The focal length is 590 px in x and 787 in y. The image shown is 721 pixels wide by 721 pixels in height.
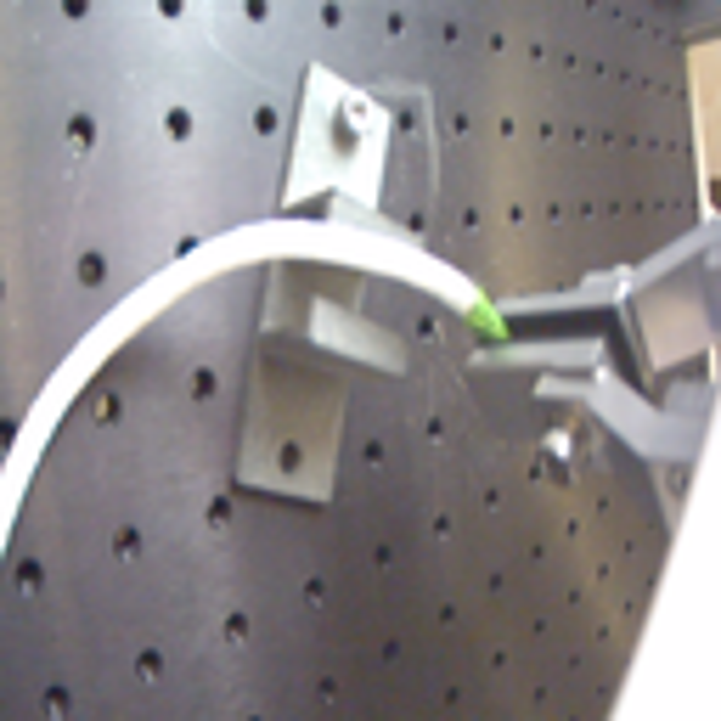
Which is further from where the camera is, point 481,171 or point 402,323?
point 481,171

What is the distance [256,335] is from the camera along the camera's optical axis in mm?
151

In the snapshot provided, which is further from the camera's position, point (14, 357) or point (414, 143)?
point (414, 143)

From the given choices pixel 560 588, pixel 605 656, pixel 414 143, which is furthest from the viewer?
pixel 605 656

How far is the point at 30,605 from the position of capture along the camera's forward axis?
0.12m

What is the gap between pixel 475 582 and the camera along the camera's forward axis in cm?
20.5

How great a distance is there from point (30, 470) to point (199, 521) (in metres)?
0.05

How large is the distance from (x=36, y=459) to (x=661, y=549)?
1.009ft

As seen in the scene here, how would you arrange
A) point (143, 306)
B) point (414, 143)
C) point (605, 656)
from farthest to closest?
1. point (605, 656)
2. point (414, 143)
3. point (143, 306)

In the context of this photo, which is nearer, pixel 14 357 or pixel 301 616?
pixel 14 357

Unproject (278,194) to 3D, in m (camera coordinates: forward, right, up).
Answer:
(0.156, -0.023, 0.035)

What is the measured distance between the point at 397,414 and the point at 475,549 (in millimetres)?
53

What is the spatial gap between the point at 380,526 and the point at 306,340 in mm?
65

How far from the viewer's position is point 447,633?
0.649 ft

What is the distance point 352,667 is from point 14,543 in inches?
4.05

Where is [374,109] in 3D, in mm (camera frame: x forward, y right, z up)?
(165, 2, 55)

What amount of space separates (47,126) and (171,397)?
0.189 feet

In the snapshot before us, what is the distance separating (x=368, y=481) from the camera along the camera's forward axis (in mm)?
176

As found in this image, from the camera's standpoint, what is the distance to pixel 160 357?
0.453 feet

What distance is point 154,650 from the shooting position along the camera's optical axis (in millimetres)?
140

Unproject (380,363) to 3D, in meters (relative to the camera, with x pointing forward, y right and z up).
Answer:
(0.141, 0.003, 0.000)

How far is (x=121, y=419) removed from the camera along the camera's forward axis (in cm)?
13.2

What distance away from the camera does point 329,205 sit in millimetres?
133
